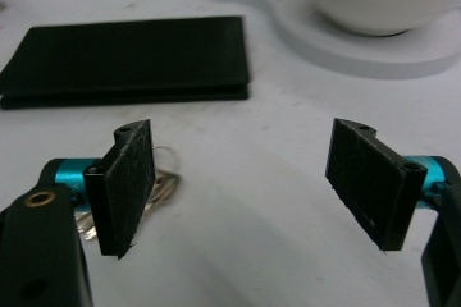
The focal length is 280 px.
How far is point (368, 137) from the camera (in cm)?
9.0
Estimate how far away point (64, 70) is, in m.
0.203
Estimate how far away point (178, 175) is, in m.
0.164
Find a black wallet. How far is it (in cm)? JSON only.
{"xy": [170, 60], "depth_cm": 20.4}
